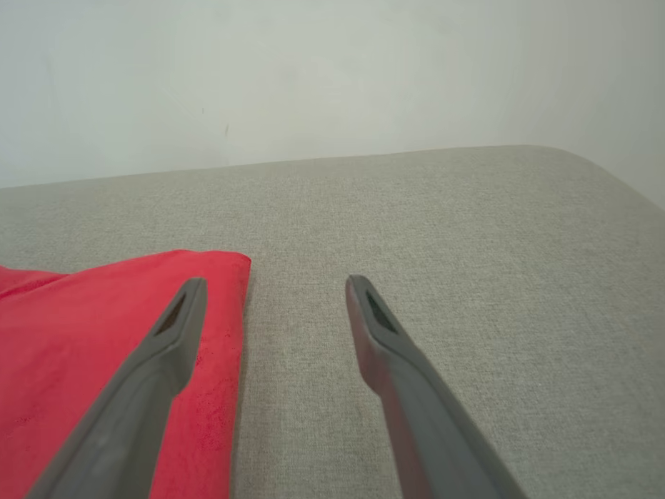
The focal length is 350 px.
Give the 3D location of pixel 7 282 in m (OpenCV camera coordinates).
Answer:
(-0.233, 0.023, 0.221)

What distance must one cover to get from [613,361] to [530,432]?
75 millimetres

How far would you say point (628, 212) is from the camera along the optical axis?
0.342 meters

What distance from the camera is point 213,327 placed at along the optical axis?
0.192 m

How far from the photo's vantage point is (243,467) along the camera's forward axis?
0.165m

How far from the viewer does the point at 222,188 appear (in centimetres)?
38.6

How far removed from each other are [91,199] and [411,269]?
1.186 feet

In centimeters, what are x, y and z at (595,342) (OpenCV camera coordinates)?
(15.7, 5.6, 22.2)

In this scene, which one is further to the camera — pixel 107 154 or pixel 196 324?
pixel 107 154

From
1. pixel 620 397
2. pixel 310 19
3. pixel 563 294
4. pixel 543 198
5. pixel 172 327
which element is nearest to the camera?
pixel 172 327

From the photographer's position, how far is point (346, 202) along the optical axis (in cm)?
34.6

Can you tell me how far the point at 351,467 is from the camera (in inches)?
6.53

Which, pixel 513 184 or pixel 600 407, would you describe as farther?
pixel 513 184

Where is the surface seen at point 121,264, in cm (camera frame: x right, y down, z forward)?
(-14.7, 1.0, 22.9)

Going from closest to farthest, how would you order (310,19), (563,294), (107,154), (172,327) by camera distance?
(172,327) < (563,294) < (310,19) < (107,154)

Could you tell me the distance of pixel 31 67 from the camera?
51.1cm

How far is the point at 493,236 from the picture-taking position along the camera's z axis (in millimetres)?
302

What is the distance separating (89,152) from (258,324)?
1.879ft

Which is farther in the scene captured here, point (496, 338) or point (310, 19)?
point (310, 19)

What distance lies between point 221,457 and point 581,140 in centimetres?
70.3

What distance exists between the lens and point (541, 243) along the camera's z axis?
0.296 metres

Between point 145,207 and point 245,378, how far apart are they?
0.243 m

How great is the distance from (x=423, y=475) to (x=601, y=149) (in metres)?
0.737
